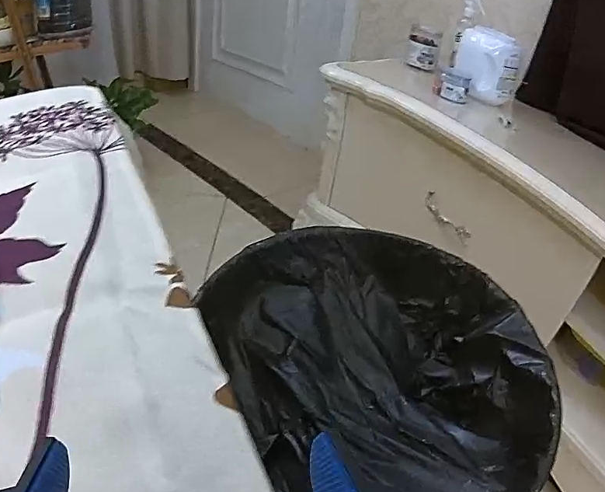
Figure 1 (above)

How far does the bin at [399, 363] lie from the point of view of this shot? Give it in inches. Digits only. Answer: 16.0
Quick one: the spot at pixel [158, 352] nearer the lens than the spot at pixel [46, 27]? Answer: yes
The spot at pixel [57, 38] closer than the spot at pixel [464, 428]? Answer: no
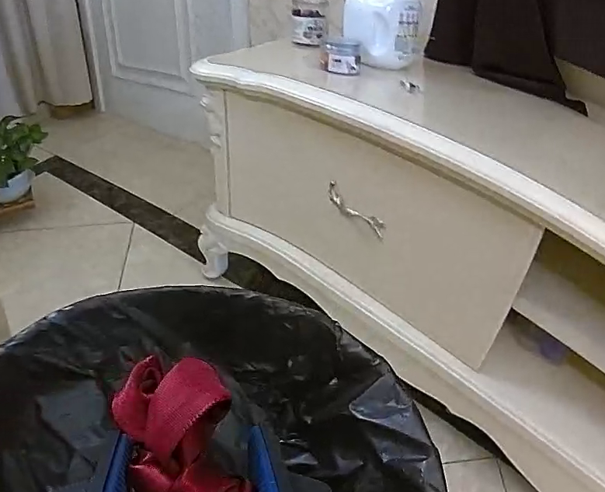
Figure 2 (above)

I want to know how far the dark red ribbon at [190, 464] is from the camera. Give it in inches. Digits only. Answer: 3.8
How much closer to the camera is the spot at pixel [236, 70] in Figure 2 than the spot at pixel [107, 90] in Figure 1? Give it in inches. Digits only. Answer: 21.8
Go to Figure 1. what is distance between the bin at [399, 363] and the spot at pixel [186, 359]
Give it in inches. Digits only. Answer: 10.5
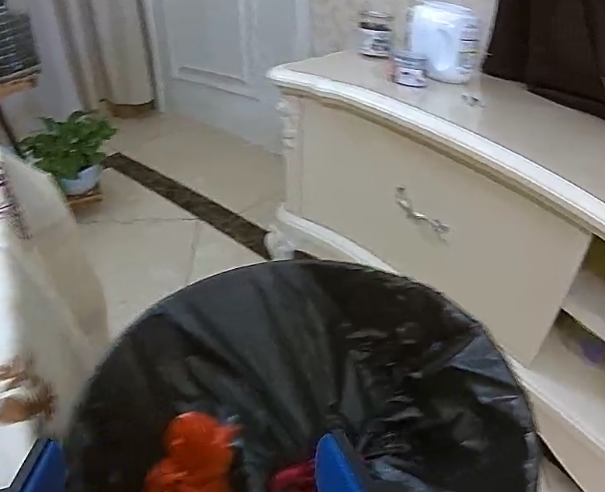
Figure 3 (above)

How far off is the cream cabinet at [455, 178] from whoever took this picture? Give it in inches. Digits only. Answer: 29.3
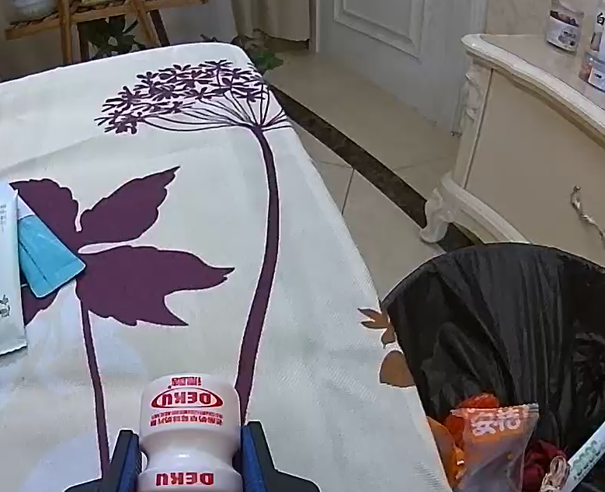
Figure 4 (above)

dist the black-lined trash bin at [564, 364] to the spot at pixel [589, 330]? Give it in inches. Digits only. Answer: 1.3
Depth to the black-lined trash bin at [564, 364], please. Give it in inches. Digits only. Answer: 12.8
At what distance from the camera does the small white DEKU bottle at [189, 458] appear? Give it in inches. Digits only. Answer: 3.7
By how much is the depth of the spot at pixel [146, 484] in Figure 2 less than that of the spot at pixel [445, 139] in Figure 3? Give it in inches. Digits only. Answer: 23.9
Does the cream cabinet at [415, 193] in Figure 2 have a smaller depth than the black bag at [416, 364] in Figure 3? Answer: no
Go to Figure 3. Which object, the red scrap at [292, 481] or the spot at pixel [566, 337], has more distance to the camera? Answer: spot at pixel [566, 337]
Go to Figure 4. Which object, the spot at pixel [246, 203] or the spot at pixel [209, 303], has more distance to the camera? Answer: spot at pixel [246, 203]
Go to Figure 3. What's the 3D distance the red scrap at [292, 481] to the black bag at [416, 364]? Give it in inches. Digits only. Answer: 4.8
